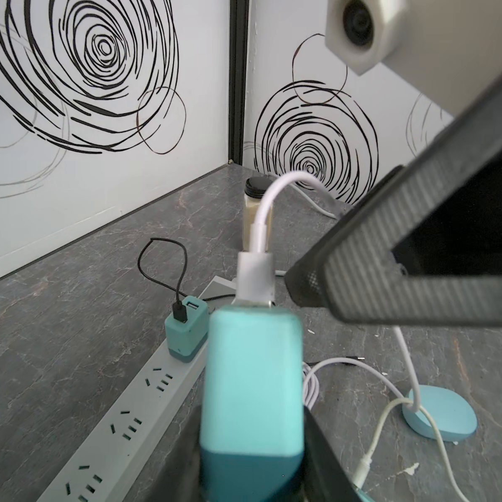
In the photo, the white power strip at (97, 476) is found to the left of the gripper.
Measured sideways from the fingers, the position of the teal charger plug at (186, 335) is 5.6 centimeters to the left.
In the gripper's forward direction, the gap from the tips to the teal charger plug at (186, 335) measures 12.9 centimeters.
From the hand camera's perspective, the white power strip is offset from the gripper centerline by 14.4 centimeters down.
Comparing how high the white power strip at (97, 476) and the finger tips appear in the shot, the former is lower.
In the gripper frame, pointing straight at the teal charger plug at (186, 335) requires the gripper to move down.
